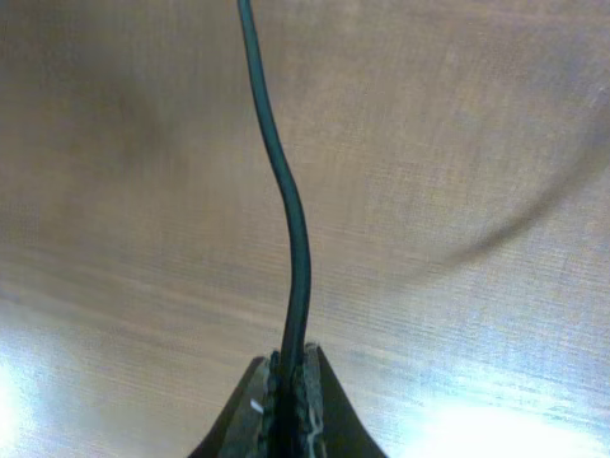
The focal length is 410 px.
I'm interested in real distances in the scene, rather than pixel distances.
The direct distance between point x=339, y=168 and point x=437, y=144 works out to 1.7 in.
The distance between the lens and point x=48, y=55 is 7.9 in.
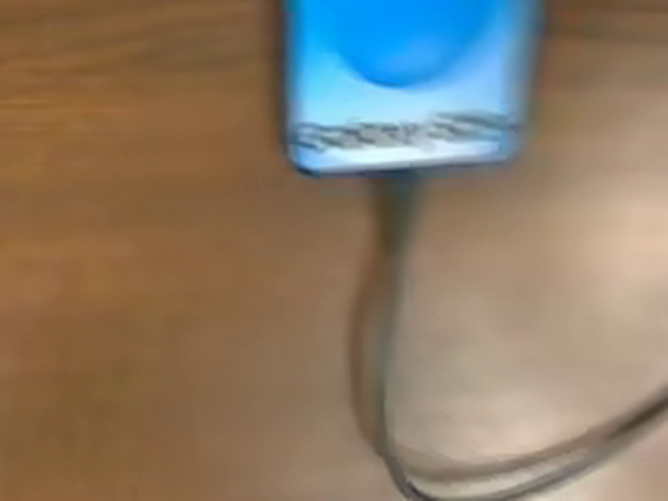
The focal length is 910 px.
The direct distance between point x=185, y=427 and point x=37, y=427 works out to 2.0 in.
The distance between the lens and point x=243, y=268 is 11.9 in.
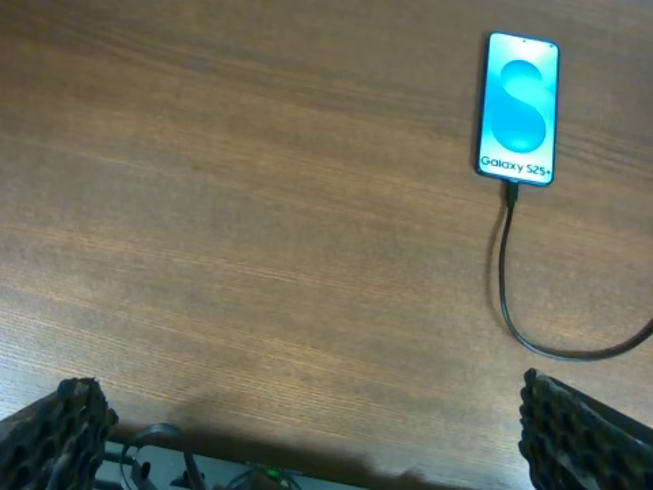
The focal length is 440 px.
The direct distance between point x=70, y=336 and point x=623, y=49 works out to 23.9 in.
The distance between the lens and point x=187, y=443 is 13.6 in.
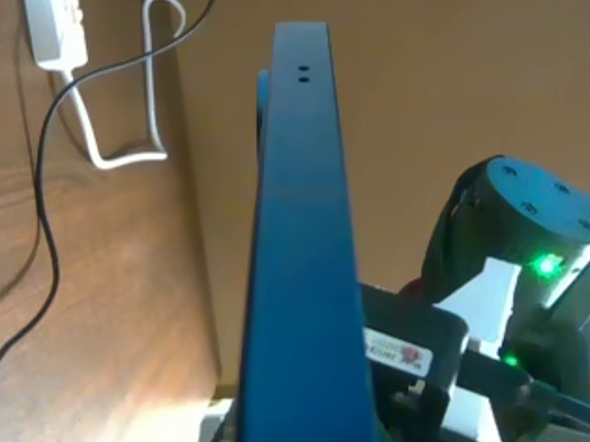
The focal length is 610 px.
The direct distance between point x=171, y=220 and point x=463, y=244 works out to 24.2 in.
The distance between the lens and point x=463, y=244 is 9.9 in.
